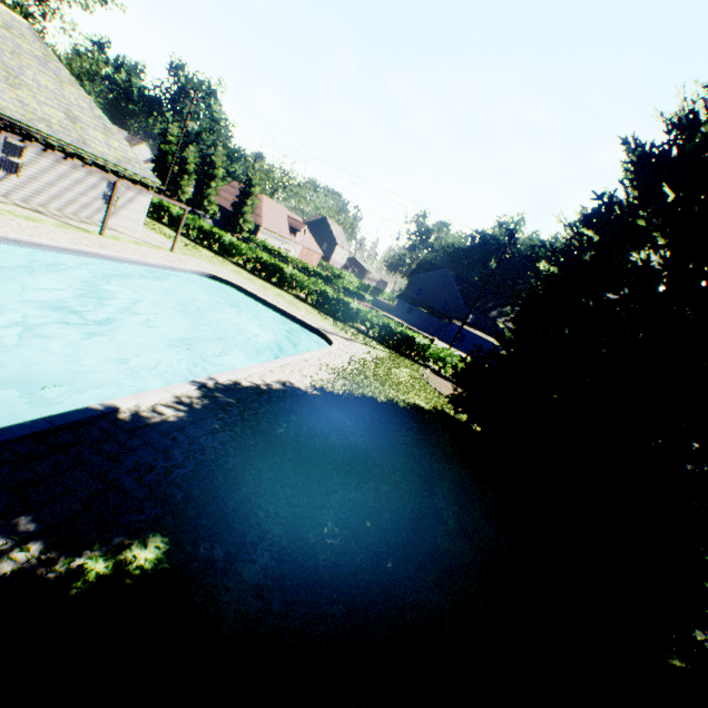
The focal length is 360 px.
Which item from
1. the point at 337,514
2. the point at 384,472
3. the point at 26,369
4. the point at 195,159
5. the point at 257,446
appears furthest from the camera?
the point at 195,159

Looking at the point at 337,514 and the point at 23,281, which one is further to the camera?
the point at 23,281

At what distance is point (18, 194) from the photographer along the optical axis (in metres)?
17.1

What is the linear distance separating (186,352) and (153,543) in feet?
44.2

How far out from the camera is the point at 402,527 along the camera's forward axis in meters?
7.55

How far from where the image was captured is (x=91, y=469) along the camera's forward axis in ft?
17.6

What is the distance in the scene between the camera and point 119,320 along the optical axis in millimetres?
16611

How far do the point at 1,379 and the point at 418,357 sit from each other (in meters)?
23.7

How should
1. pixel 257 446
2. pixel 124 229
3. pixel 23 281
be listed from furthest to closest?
1. pixel 124 229
2. pixel 23 281
3. pixel 257 446

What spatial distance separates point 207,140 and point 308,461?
205 feet

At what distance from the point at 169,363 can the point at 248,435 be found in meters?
8.82

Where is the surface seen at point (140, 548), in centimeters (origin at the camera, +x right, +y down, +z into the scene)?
(-277, 253, 463)

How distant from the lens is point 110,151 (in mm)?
20112

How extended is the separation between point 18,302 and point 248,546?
577 inches

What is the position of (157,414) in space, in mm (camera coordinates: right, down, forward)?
(-4006, 1237, 7266)

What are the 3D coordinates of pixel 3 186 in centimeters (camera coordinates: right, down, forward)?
(-1620, -775, 1649)

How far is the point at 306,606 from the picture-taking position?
4961 mm

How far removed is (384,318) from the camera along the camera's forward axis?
28.4 metres

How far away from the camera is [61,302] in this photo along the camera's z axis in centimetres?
1530

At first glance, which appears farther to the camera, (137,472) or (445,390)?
(445,390)

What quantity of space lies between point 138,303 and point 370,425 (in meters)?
14.9

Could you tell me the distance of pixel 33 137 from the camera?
48.6 ft

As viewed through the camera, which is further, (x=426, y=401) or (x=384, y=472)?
(x=426, y=401)
